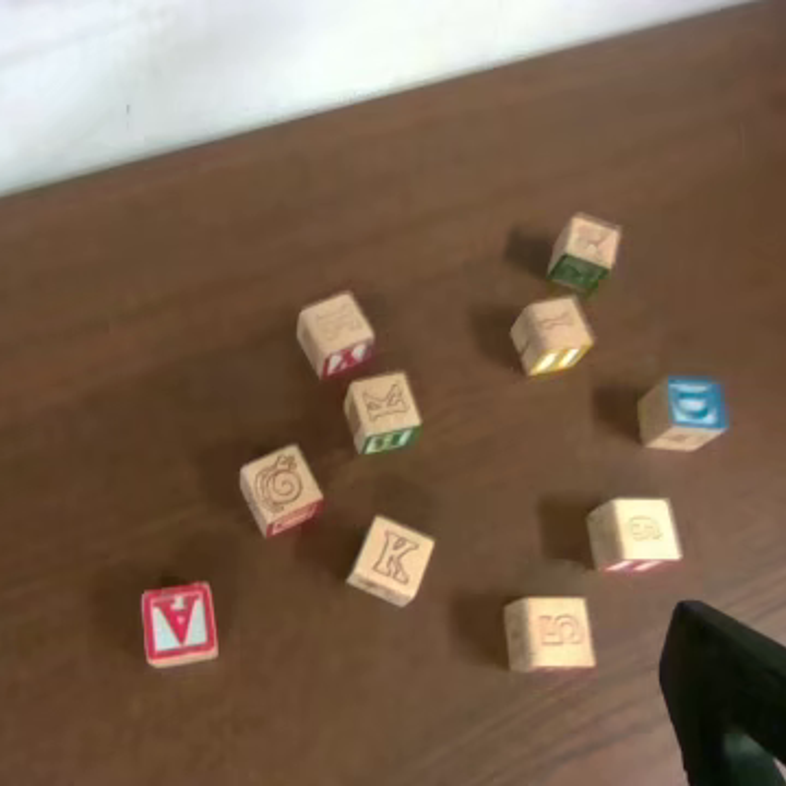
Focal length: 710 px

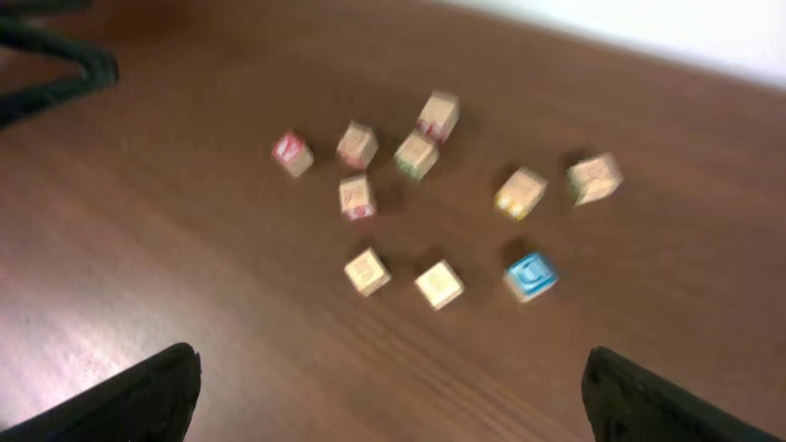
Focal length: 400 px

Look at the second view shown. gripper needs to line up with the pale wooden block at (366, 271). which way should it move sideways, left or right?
Left
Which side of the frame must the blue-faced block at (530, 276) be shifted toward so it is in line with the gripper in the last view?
Left
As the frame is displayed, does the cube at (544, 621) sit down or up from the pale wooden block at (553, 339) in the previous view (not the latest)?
Down
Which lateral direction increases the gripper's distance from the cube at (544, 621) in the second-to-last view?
Left
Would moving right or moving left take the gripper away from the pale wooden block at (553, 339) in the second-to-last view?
Left
